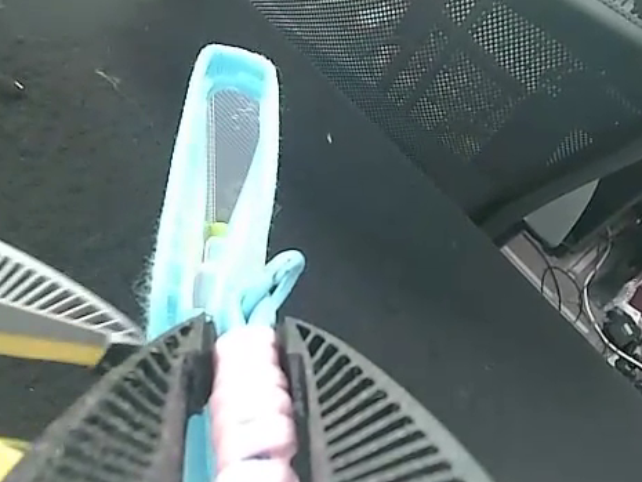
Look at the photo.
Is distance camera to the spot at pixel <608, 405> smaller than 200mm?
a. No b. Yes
a

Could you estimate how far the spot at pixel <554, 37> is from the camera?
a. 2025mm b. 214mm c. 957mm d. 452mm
d

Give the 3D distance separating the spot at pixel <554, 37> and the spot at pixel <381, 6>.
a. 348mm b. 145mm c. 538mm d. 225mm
b

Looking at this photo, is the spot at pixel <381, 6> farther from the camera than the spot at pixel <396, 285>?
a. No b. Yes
b

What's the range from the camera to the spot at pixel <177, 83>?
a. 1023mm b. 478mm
b

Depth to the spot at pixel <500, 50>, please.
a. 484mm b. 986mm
a

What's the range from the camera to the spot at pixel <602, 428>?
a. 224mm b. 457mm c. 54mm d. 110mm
b

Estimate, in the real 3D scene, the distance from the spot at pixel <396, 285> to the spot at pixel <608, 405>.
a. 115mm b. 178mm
b

